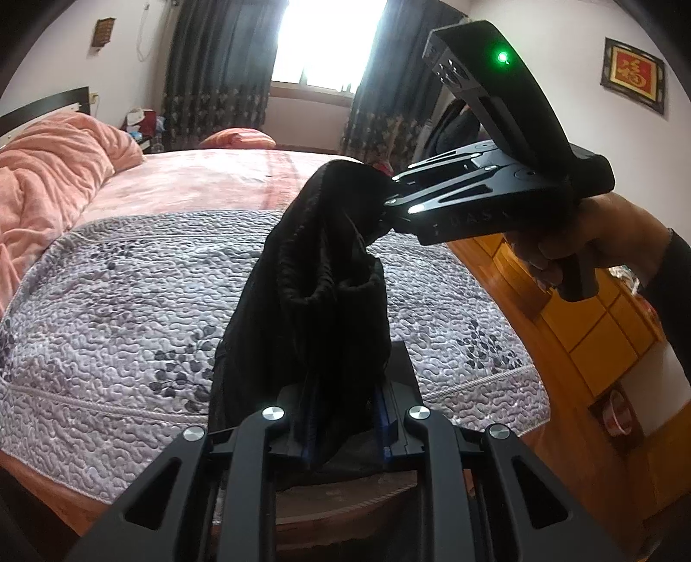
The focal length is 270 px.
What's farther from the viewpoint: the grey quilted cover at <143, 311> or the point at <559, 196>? grey quilted cover at <143, 311>
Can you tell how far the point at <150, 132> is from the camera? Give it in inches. 59.8
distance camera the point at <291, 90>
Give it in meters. 2.415
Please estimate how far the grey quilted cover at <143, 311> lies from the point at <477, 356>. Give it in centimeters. 72.0
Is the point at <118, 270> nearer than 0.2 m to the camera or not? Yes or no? No
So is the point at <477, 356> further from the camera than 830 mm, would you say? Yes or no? No
